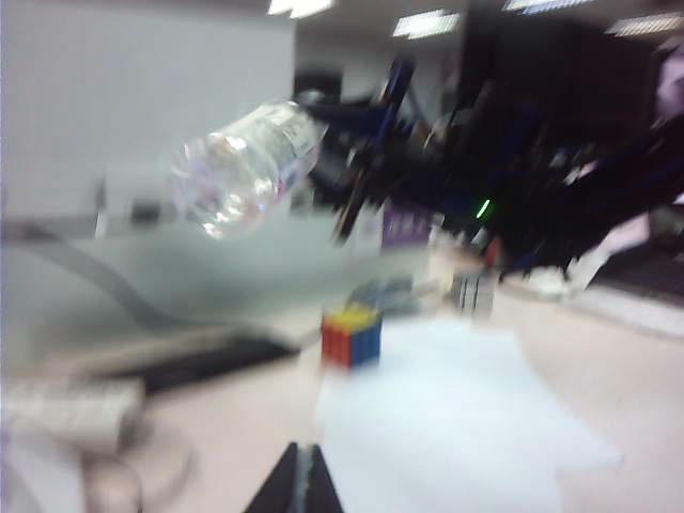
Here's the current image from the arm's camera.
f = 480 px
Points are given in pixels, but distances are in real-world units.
how far apart the spot at pixel (204, 66) and the spot at pixel (201, 401)
Answer:
Estimated: 52.9 cm.
Of the spot at pixel (113, 476) and the spot at pixel (205, 207), which sits deeper in the scene?
Answer:
The spot at pixel (113, 476) lies farther out.
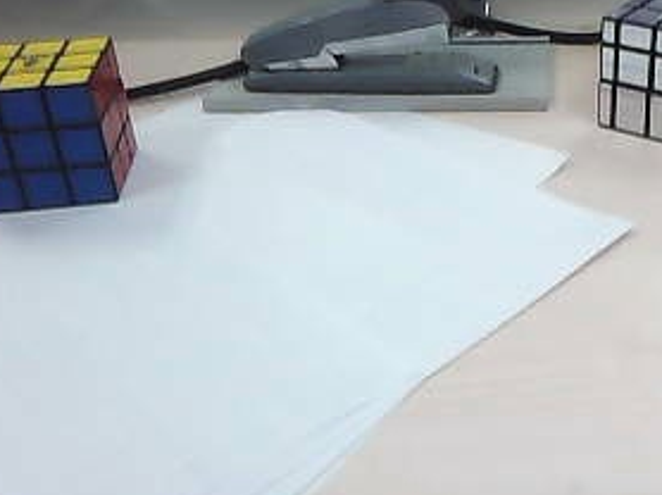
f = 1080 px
how far apart the spot at pixel (194, 189) and the spot at pixel (77, 391)
Answer:
Estimated: 14.3 cm.
Of the spot at pixel (608, 141) and the spot at pixel (77, 391), which sits deeper in the scene?
Answer:
The spot at pixel (608, 141) lies farther out.
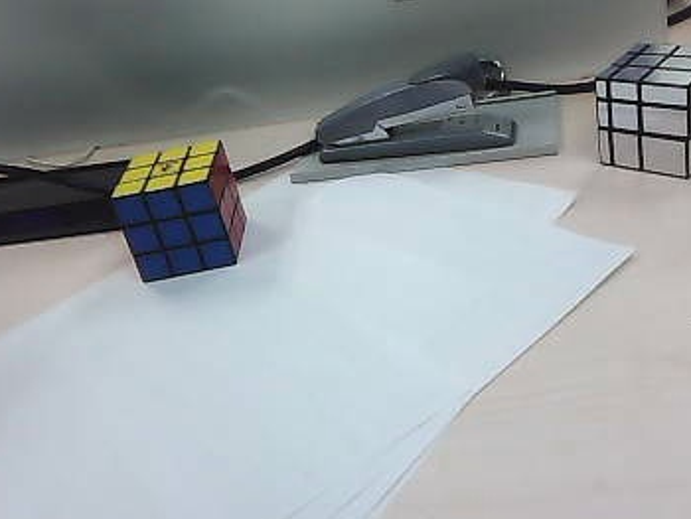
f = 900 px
how far apart the spot at pixel (312, 115) and the spot at pixel (443, 18)
Answer:
Estimated: 13.1 cm.
Of the spot at pixel (652, 212) and the spot at pixel (443, 18), which sits deeper in the scene?
Answer:
The spot at pixel (443, 18) lies farther out.
